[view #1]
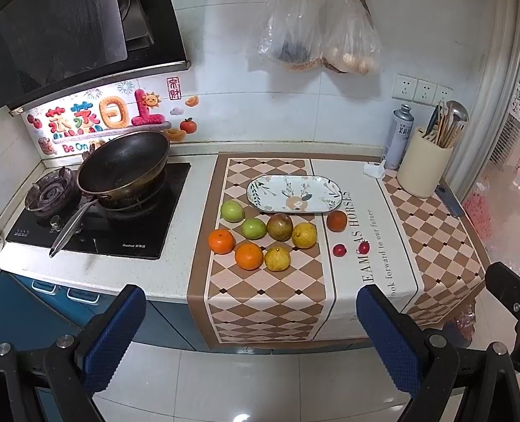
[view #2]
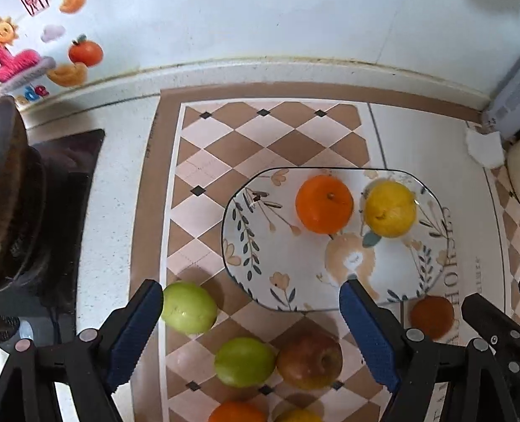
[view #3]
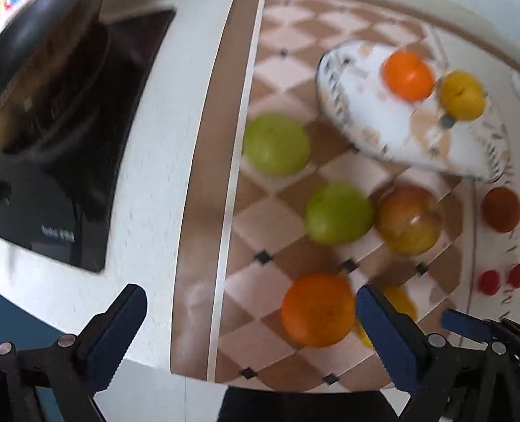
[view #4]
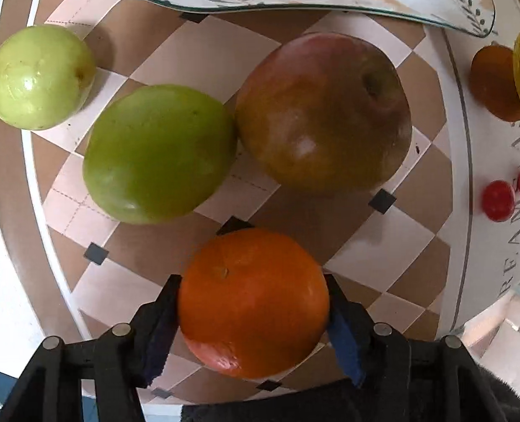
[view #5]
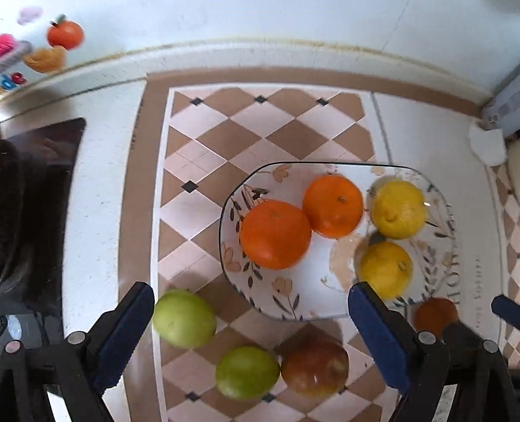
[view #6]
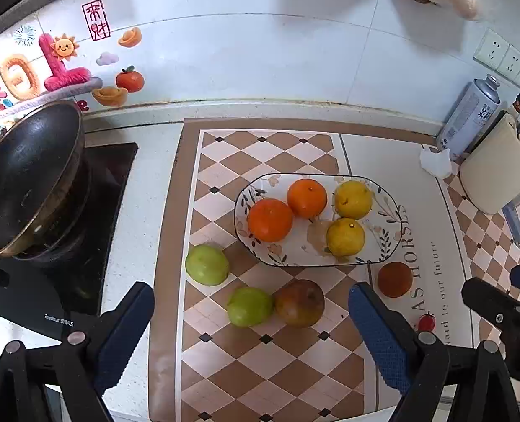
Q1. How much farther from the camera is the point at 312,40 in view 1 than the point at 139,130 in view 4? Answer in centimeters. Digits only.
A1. 49.5

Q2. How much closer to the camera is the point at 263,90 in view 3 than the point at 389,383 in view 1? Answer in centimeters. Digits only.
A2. 69.9

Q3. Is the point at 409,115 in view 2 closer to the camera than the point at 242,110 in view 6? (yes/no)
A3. Yes

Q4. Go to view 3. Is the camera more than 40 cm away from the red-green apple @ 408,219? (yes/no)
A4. No

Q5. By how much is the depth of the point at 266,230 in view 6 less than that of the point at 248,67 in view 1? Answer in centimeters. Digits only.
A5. 34.7

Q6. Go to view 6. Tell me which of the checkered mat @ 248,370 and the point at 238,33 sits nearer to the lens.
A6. checkered mat @ 248,370

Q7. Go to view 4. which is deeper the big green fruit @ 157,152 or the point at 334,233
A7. point at 334,233

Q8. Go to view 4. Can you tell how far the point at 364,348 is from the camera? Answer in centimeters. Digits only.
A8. 6.6

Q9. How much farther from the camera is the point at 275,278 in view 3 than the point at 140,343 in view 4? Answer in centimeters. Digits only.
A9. 16.5

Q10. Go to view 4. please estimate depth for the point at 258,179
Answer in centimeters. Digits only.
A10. 11.8

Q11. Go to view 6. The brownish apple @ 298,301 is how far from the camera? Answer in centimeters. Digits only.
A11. 29.3

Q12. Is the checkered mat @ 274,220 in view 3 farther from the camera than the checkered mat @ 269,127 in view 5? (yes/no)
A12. No

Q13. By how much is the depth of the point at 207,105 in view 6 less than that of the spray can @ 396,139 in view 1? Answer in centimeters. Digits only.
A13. 29.5

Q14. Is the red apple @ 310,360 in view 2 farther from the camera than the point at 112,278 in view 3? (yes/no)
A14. No

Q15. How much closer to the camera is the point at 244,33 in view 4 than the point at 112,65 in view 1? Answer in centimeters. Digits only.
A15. 46.7

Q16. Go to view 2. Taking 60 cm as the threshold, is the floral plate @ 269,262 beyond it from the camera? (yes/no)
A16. No

